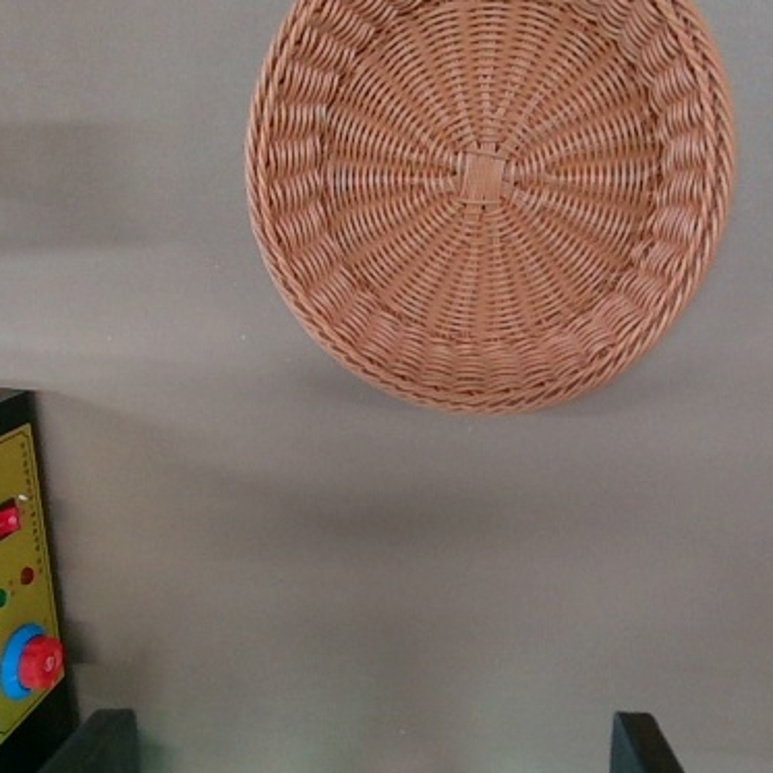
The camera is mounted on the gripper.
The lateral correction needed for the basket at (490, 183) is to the right.
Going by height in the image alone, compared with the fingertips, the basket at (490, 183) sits higher.
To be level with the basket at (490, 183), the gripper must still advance 40 centimetres.
